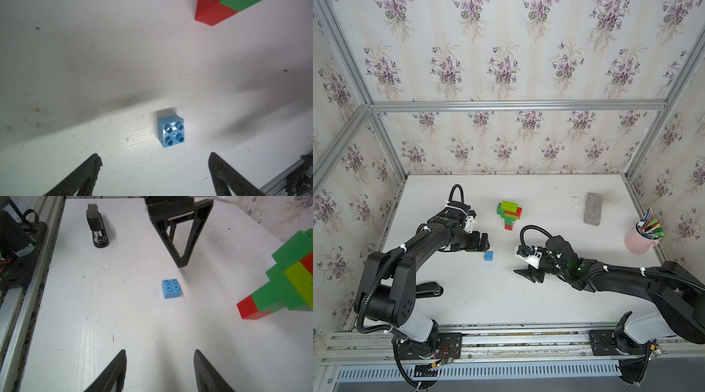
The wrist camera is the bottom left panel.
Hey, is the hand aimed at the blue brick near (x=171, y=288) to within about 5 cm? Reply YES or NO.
YES
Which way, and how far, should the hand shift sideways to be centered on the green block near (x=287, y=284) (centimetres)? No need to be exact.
right by 18 cm
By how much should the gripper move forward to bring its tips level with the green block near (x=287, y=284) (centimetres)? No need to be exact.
8 cm
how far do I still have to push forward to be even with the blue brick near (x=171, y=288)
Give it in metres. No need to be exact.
0.14 m
